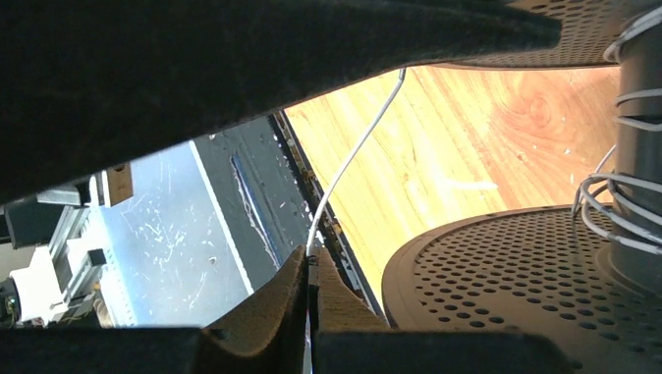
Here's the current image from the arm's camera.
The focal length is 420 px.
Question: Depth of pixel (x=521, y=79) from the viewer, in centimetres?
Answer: 23.0 centimetres

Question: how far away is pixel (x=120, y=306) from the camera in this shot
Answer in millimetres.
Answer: 704 millimetres

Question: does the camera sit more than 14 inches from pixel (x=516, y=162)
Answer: no

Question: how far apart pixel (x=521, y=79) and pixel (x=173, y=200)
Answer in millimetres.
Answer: 424 millimetres

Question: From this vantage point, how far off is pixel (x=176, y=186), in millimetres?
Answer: 512 millimetres

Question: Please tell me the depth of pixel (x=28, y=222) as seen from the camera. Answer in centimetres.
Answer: 347.4 centimetres

